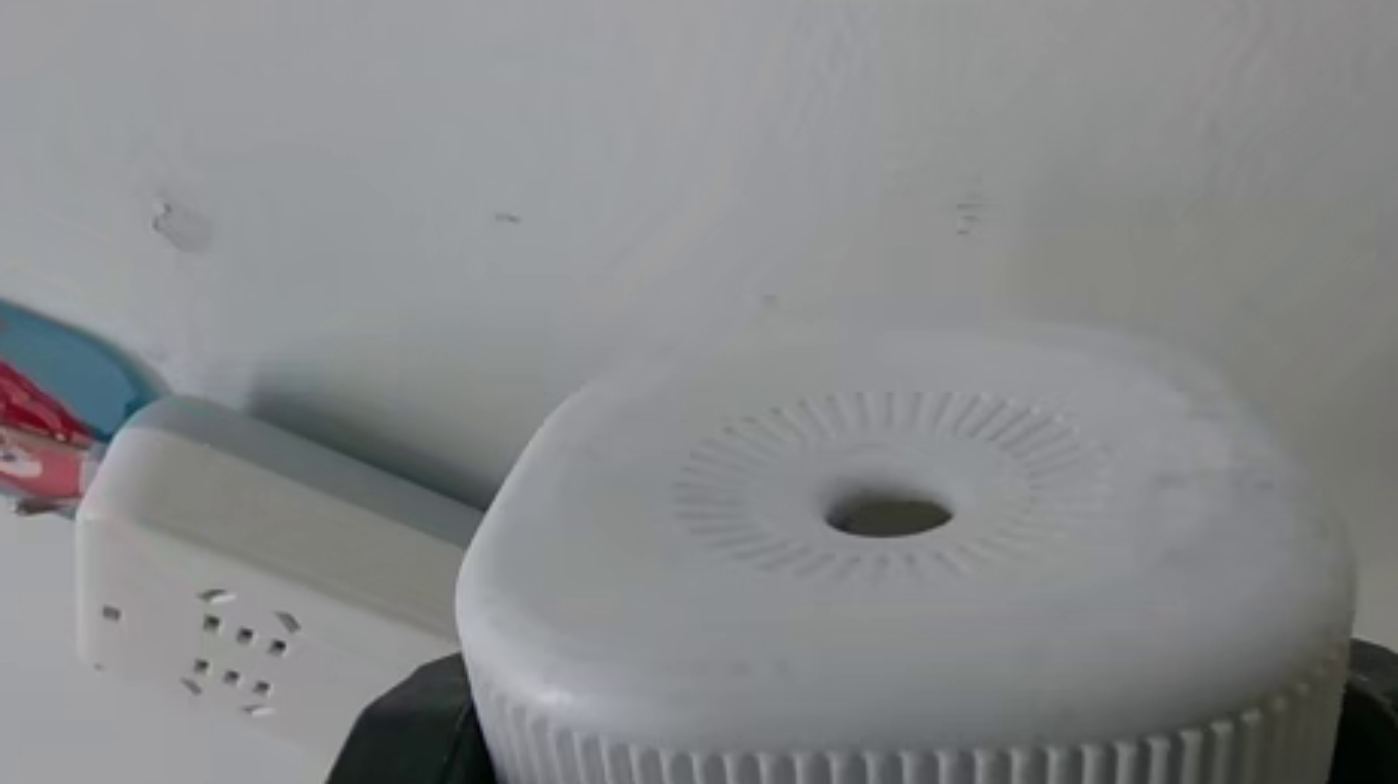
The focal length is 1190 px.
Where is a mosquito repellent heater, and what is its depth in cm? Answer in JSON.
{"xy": [895, 724], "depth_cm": 6.2}
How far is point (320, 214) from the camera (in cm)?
20.3
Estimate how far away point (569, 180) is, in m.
0.19
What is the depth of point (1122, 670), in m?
0.06
